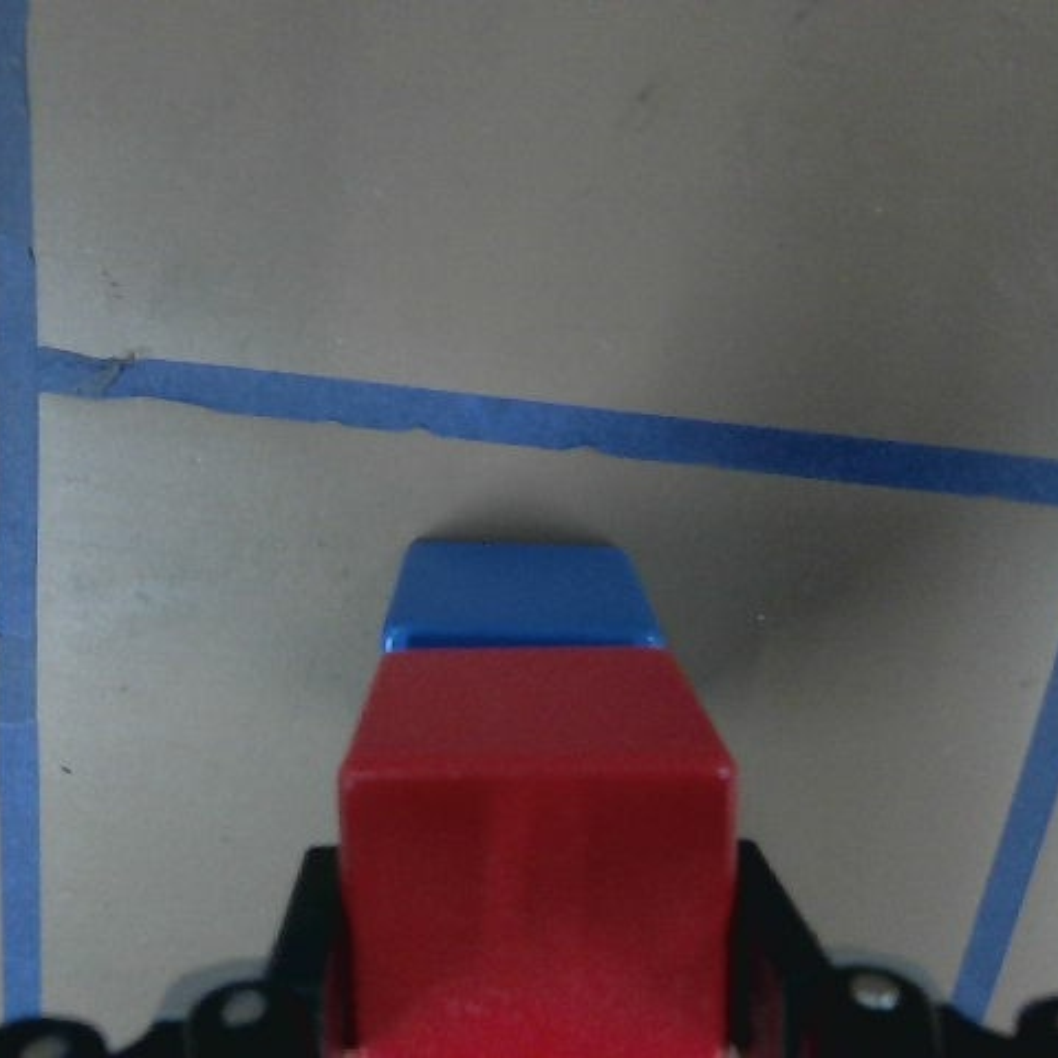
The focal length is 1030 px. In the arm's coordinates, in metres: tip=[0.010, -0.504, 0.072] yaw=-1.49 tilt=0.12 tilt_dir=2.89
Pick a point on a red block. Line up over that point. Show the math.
Red block: at (538, 799)
Going straight down, the gripper lands at: (527, 898)
Gap right in the image ≈ 0.001 m
Gap up in the image ≈ 0.024 m
Image right, in the arm's axes = (cos(yaw), sin(yaw)) = (cos(-1.49), sin(-1.49)) = (0.081, -0.997)
Image up, in the arm's axes = (-sin(yaw), cos(yaw)) = (0.997, 0.081)
Move = gap right × image right + gap up × image up = 0.001 × (0.081, -0.997) + 0.024 × (0.997, 0.081) = (0.024, 0.001) m
New position = tip + move = (0.010, -0.504) + (0.024, 0.001) = (0.034, -0.503) m
Length of the move = √(0.024² + 0.001²) = 0.024 m
Lined up before the move (within 0.02 m)? 0.024 ≥ 0.02, so no
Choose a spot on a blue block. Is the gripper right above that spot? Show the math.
Blue block: at (463, 594)
Going straight down, the gripper lands at: (527, 898)
Gap right in the image ≈ -0.011 m
Gap up in the image ≈ 0.037 m
Image right, in the arm's axes = (cos(yaw), sin(yaw)) = (cos(-1.49), sin(-1.49)) = (0.081, -0.997)
Image up, in the arm's axes = (-sin(yaw), cos(yaw)) = (0.997, 0.081)
Move = gap right × image right + gap up × image up = -0.011 × (0.081, -0.997) + 0.037 × (0.997, 0.081) = (0.036, 0.014) m
New position = tip + move = (0.010, -0.504) + (0.036, 0.014) = (0.046, -0.490) m
Length of the move = √(0.036² + 0.014²) = 0.039 m
Lined up (within 0.02 m)? 0.039 ≥ 0.02, so no
